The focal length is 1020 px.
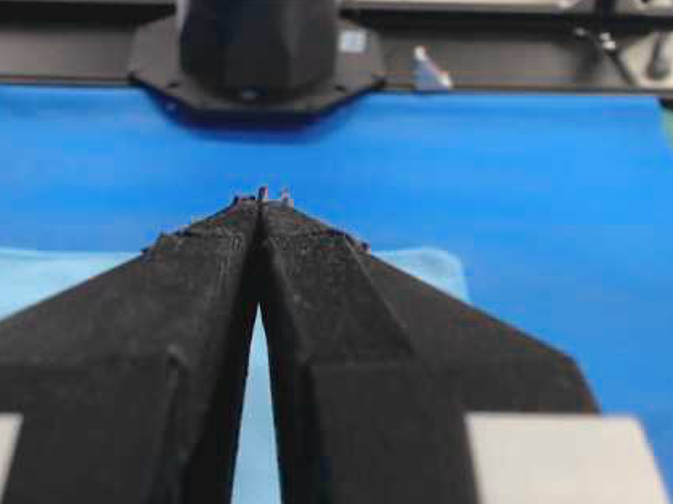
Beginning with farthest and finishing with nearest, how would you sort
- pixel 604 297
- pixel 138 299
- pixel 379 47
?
pixel 379 47
pixel 604 297
pixel 138 299

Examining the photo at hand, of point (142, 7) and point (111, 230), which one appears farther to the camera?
point (142, 7)

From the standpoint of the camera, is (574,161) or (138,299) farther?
(574,161)

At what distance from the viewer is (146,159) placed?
2.388 feet

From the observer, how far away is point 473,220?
2.256ft

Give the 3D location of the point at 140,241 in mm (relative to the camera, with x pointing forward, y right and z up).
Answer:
(644, -124, 6)

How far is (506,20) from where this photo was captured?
95.1 cm

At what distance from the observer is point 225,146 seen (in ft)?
2.45

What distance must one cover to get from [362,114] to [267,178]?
4.79 inches

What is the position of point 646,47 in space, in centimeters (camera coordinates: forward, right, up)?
(100.5, 29.9, 19.8)

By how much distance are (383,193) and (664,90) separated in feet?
0.96

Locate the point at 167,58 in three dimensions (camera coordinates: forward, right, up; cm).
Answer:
(82.5, -13.8, 15.9)

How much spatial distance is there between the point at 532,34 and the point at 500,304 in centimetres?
41.7

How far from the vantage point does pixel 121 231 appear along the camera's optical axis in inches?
25.65

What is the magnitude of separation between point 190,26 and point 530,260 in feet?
1.02

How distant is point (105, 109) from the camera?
0.79 meters

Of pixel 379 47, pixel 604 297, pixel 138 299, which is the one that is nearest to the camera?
pixel 138 299

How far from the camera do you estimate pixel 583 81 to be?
0.87 m

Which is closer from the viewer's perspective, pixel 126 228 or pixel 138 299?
pixel 138 299

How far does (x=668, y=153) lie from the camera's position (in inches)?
30.61

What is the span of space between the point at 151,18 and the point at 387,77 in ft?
0.76

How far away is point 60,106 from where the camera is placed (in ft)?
2.58

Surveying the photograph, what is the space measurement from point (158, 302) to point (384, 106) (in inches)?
28.61
